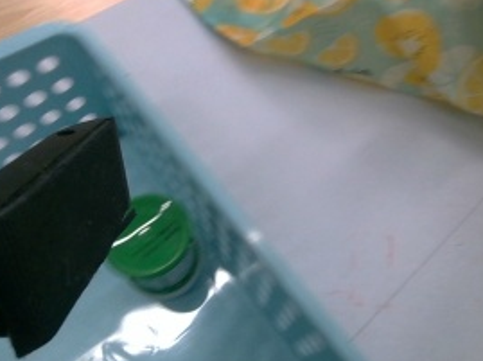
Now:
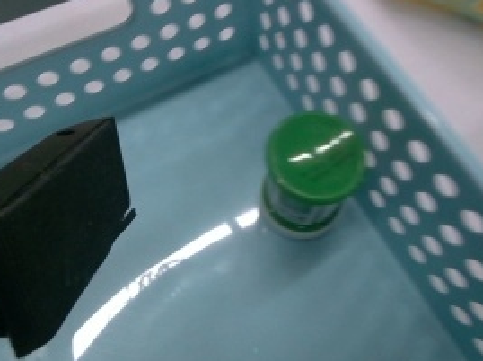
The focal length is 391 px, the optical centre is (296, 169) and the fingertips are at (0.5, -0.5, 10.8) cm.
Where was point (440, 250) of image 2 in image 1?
[269, 294]
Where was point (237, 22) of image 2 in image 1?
[95, 109]
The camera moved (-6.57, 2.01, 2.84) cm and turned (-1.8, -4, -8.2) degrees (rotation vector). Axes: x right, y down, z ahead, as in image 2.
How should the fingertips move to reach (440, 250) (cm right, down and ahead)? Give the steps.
In image 1: (269, 294)
Lens distortion: small
With the camera's turn undone = (269, 294) rotated by (1.8, 4, 8.2) degrees = (280, 277)
Disparity in x = 280 - 440 = -160 px
Pixels from centre = 280 - 296 = -16 px
Depth = (focal length * move right - pixels from centre * move ahead) / disparity = (391 * (-6.57) - (-16) * 2.84) / (-160) = (-2568.87 - (-45.44)) / (-160) = -2523.43 / (-160) = 15.8 cm
Right of the camera = (x - centre x) * depth / focal length = (440 - 296) * 15.8 / 391 = 5.8 cm
Down from the camera = (y - centre y) * depth / focal length = (250 - 169) * 15.8 / 391 = 3.3 cm
From the fingertips = (right, down, depth) - fingertips = (5.8, 3.3, 15.8) - (0.5, -0.5, 10.8) = (5.3, 3.8, 5.0) cm
Would closing now pinch that exact spot? no
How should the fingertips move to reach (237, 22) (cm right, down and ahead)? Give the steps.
In image 1: (95, 109)
Lens distortion: small
With the camera's turn undone = (95, 109) rotated by (1.8, 4, 8.2) degrees = (138, 73)
Disparity in x = 138 - 237 = -99 px
Pixels from centre = 138 - 296 = -158 px
Depth = (focal length * move right - pixels from centre * move ahead) / disparity = (391 * (-6.57) - (-158) * 2.84) / (-99) = (-2568.87 - (-448.72)) / (-99) = -2120.15 / (-99) = 21.4 cm
Right of the camera = (x - centre x) * depth / focal length = (237 - 296) * 21.4 / 391 = -3.2 cm
Down from the camera = (y - centre y) * depth / focal length = (22 - 169) * 21.4 / 391 = -8.0 cm
From the fingertips = (right, down, depth) - fingertips = (-3.2, -8.0, 21.4) - (0.5, -0.5, 10.8) = (-3.7, -7.5, 10.6) cm
Would closing now pinch that exact spot? no
